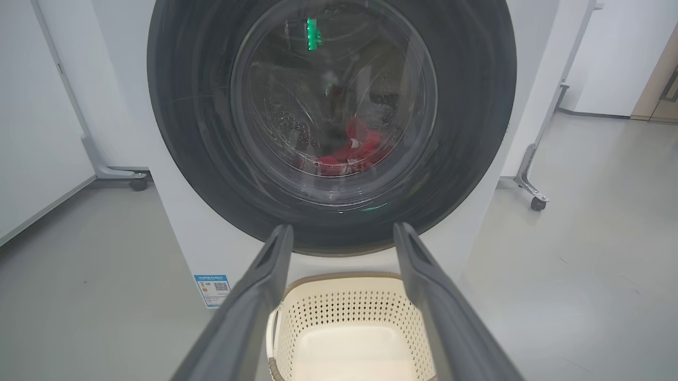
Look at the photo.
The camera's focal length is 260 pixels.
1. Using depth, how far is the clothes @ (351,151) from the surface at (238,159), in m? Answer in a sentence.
The real-world distance between the clothes @ (351,151) and the surface at (238,159) is approximately 0.203 m.
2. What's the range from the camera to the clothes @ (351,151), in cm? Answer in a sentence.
The distance from the camera to the clothes @ (351,151) is 48.0 cm.
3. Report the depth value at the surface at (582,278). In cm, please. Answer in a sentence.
Relative to the camera, the surface at (582,278) sits at a depth of 68.8 cm.
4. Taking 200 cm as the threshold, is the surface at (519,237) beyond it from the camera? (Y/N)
N
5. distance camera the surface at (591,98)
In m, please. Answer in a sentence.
The surface at (591,98) appears at a camera distance of 2.266 m.
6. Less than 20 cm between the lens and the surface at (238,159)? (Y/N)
N
